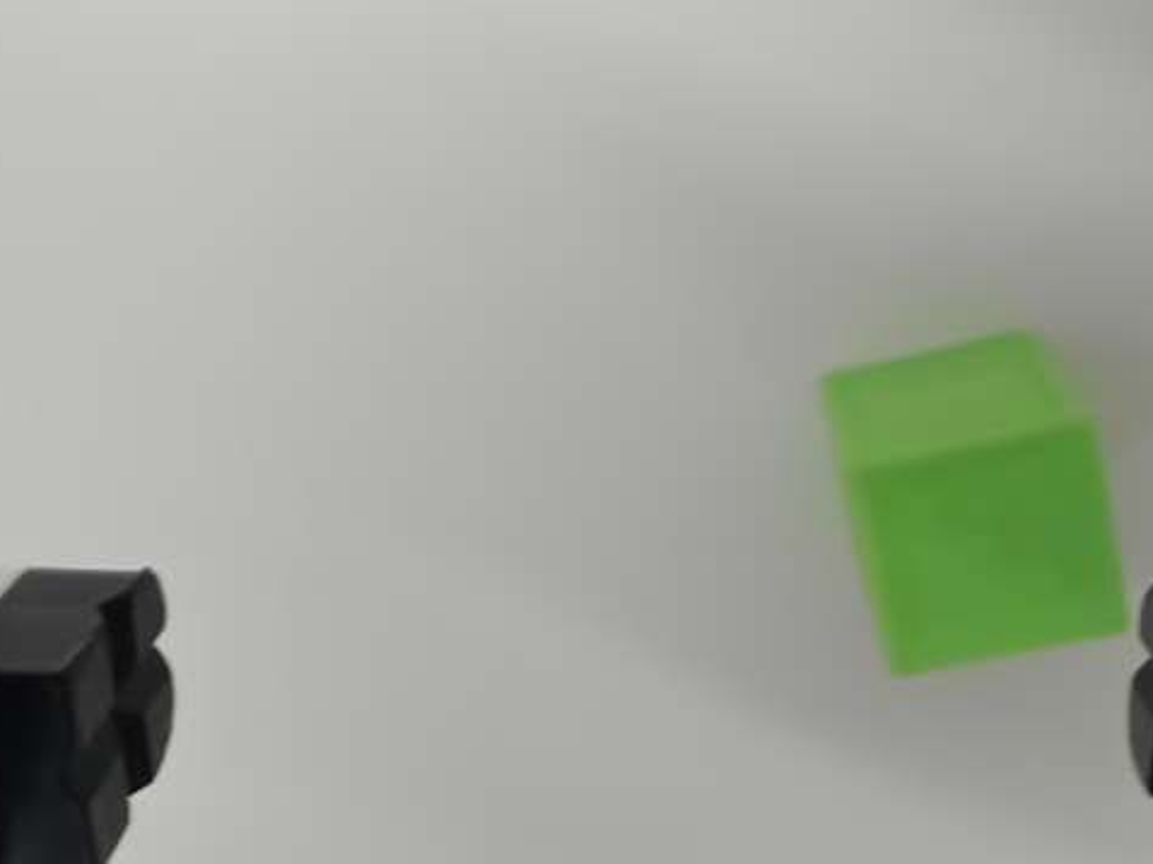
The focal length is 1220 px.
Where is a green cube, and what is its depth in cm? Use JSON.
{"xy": [966, 452], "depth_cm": 25.0}
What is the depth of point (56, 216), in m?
0.30
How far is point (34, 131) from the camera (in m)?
0.29
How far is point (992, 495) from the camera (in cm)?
25.2
